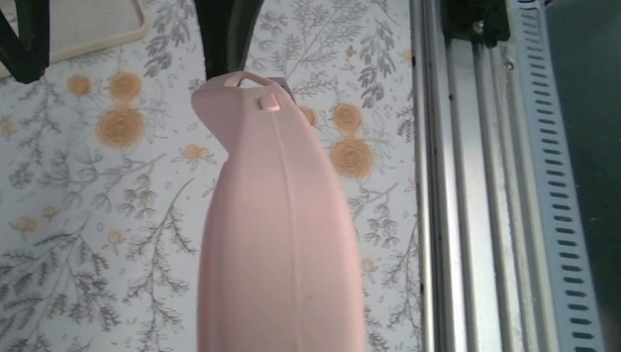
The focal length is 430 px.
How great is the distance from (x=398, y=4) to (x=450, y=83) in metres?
0.104

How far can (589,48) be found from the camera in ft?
1.611

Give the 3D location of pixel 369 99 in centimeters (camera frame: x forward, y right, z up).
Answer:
(41.5, 5.6, 7.3)

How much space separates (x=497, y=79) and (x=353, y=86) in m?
0.152

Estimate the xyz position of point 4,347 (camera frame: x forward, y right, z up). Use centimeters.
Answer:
(28.0, -21.4, -12.0)

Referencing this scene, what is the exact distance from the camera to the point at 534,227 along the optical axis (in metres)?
0.396

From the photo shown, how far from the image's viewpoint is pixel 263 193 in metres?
0.069

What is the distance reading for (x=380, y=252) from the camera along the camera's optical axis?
1.192ft

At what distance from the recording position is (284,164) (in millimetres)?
73

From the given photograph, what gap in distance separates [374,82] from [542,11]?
0.230 metres

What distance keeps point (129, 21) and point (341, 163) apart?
0.789 feet

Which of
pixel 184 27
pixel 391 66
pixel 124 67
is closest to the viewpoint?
pixel 124 67

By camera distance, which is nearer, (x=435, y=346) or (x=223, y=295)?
(x=223, y=295)

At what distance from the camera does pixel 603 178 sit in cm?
42.9

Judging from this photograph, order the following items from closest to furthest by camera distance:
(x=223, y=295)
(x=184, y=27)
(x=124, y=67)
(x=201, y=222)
(x=223, y=295), (x=201, y=222), (x=124, y=67), (x=184, y=27)

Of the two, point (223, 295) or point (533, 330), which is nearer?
point (223, 295)

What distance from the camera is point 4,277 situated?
295 mm

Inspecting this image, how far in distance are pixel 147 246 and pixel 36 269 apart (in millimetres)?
82

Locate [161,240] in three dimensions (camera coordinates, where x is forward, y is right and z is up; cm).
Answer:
(32.9, -11.7, -5.1)

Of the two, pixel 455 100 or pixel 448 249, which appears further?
pixel 455 100

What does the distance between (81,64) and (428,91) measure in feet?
1.076

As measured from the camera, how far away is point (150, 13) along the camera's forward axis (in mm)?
400

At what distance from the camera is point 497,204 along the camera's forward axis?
399 millimetres
